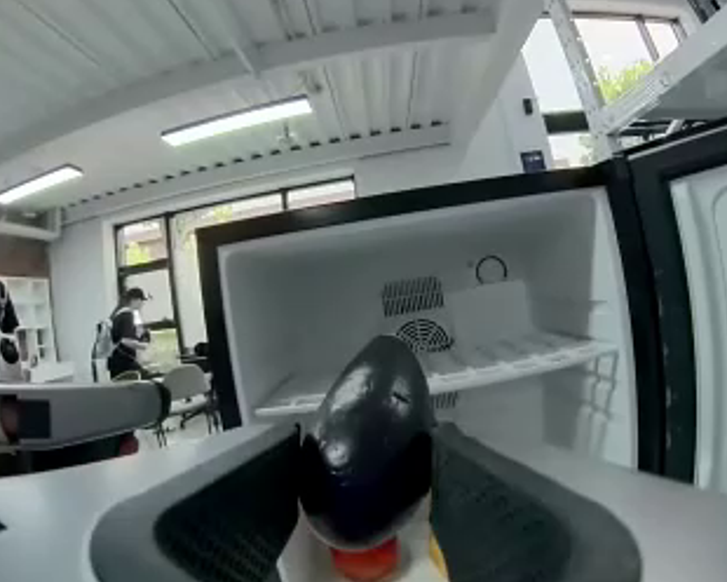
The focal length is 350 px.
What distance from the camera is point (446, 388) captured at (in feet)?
1.04

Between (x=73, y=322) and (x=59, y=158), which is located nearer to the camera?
(x=59, y=158)

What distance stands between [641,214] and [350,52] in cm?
235.6

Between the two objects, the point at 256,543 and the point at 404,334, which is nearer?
the point at 256,543

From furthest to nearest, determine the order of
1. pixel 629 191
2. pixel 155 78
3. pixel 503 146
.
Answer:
1. pixel 503 146
2. pixel 155 78
3. pixel 629 191

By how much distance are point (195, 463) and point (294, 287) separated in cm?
41.6

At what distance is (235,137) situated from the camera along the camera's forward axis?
3.29 m

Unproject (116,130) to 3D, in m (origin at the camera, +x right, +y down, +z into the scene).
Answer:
(-2.221, -1.378, 2.583)

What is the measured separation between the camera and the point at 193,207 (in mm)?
3886

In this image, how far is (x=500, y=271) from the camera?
1.640 feet

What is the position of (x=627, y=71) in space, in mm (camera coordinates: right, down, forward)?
(3555, -2831, 3531)

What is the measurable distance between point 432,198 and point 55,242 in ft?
18.18

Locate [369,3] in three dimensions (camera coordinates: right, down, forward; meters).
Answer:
(0.035, -1.792, 1.803)

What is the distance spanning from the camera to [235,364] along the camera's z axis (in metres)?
0.32

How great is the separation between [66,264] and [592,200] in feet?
17.96

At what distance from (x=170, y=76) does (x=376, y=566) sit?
2.90 metres

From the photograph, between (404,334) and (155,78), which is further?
(155,78)

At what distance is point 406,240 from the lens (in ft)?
1.32

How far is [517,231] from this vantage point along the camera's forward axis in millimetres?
432

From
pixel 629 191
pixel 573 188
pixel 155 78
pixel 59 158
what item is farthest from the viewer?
pixel 59 158

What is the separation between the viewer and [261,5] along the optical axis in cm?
167.3

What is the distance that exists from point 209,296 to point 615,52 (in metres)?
5.74

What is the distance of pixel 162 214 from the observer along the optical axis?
3897 mm
